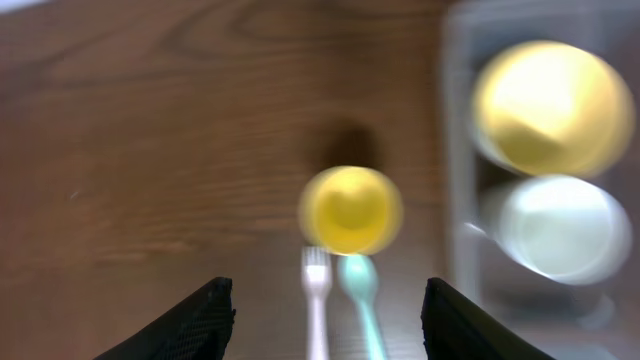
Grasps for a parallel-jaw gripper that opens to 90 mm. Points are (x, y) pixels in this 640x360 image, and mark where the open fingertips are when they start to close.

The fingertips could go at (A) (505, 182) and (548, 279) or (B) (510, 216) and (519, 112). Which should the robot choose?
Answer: A

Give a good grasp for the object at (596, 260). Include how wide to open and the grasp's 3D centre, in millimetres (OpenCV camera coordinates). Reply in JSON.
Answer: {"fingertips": [[537, 278], [552, 173]], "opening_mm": 90, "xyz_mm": [189, 38, 273]}

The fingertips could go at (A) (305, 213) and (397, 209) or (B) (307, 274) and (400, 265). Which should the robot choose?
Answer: A

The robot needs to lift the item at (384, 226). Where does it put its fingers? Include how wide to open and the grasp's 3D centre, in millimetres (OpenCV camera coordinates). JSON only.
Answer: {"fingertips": [[306, 192], [395, 228]], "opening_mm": 90, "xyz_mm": [26, 28, 307]}

